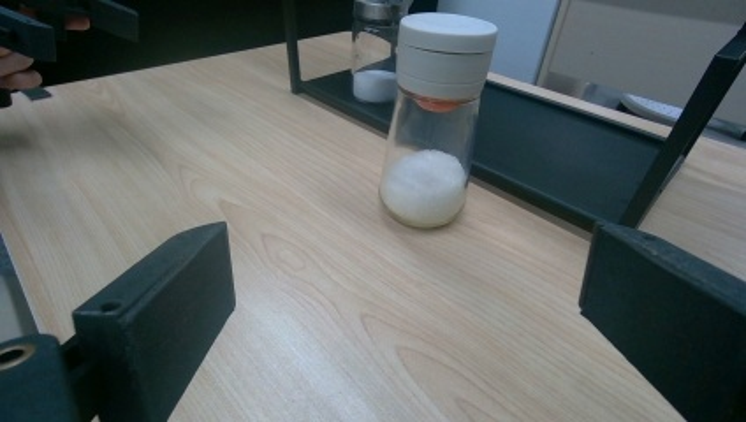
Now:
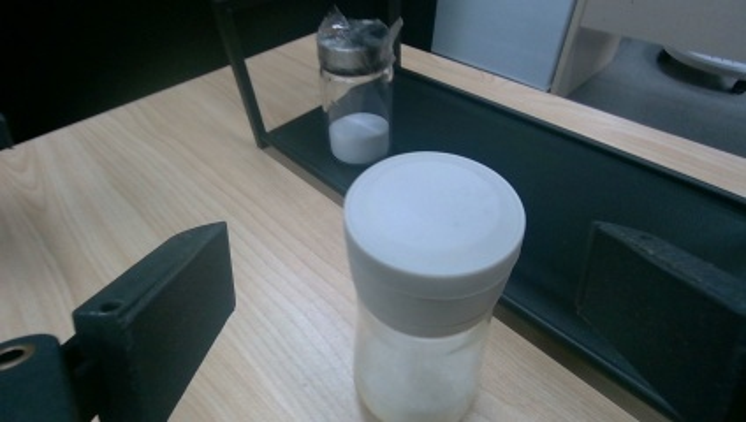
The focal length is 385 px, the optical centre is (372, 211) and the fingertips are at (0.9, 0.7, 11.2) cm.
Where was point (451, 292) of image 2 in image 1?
[461, 47]
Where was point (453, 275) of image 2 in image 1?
[462, 34]
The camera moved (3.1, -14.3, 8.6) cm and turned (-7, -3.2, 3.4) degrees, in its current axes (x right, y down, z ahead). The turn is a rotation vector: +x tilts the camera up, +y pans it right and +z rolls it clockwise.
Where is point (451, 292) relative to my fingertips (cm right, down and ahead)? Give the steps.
Same point in image 1: (461, 47)
Lens distortion: small
With the camera's turn undone = (461, 47) rotated by (7, 3.2, -3.4) degrees = (478, -21)
Shift in y = -21 − 292 = -313 px
Pixels from centre = -21 − 211 = -232 px
Depth = (focal length × move down − pixels from centre × move ahead) / shift = (385 × (-14.3) − (-232) × 8.6) / (-313) = (-5505.5 − (-1995.2)) / (-313) = -3510.3 / (-313) = 11.2 cm
Right of the camera = (x − centre x) × depth / focal length = (451 − 372) × 11.2 / 385 = 2.3 cm
Down from the camera = (y − centre y) × depth / focal length = (292 − 211) × 11.2 / 385 = 2.4 cm
From the fingertips = (right, down, depth) − fingertips = (2.3, 2.4, 11.2) − (0.9, 0.7, 11.2) = (1.4, 1.7, 0.0) cm
Is that point where the fingertips would close? maybe
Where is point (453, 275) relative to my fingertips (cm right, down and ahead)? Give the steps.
Same point in image 1: (462, 34)
Lens distortion: small
With the camera's turn undone = (462, 34) rotated by (7, 3.2, -3.4) degrees = (479, -36)
Shift in y = -36 − 275 = -311 px
Pixels from centre = -36 − 211 = -247 px
Depth = (focal length × move down − pixels from centre × move ahead) / shift = (385 × (-14.3) − (-247) × 8.6) / (-311) = (-5505.5 − (-2124.2)) / (-311) = -3381.3 / (-311) = 10.9 cm
Right of the camera = (x − centre x) × depth / focal length = (453 − 372) × 10.9 / 385 = 2.3 cm
Down from the camera = (y − centre y) × depth / focal length = (275 − 211) × 10.9 / 385 = 1.8 cm
From the fingertips = (right, down, depth) − fingertips = (2.3, 1.8, 10.9) − (0.9, 0.7, 11.2) = (1.4, 1.1, -0.3) cm
Is that point where the fingertips would close? yes
